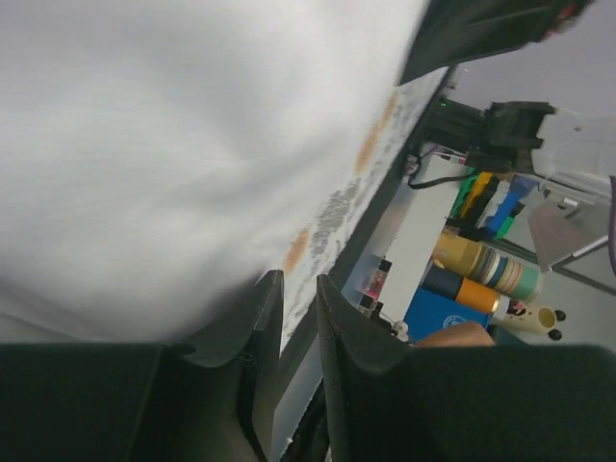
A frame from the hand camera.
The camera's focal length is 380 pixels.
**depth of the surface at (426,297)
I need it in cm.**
about 257.2 cm

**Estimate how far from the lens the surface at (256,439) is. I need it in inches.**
about 2.8 in

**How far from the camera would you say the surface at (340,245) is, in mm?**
about 347 mm

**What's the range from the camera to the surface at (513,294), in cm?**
about 261.7 cm

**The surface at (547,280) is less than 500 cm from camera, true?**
yes

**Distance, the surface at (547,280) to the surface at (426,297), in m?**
about 1.108 m

